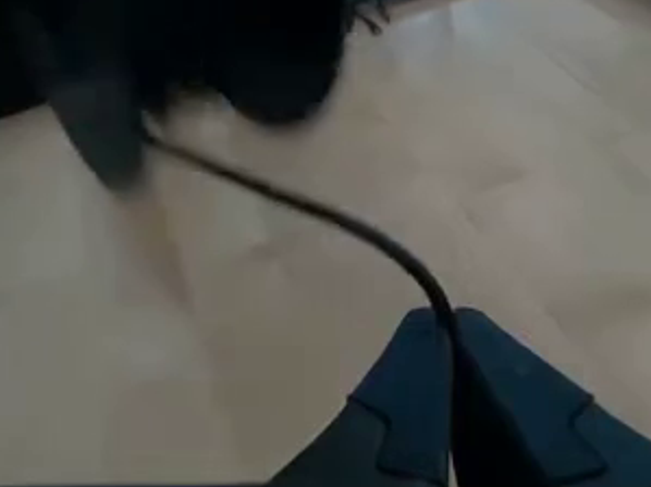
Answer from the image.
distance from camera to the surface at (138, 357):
30.4cm
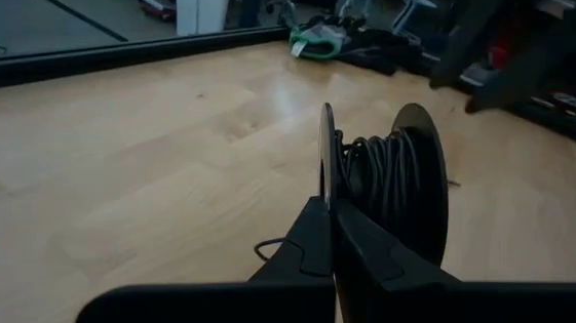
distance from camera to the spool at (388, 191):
11.9cm
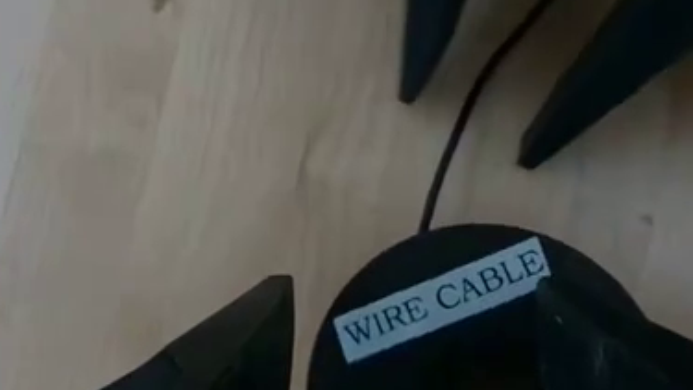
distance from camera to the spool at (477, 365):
11.7cm
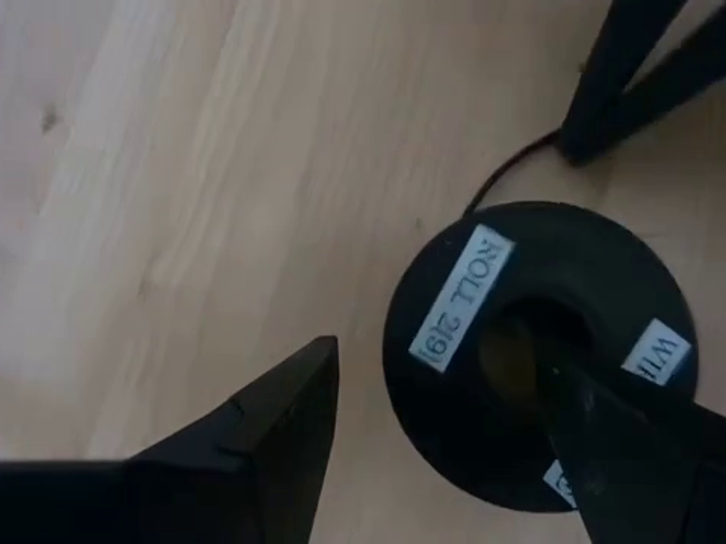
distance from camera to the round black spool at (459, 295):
10.4cm
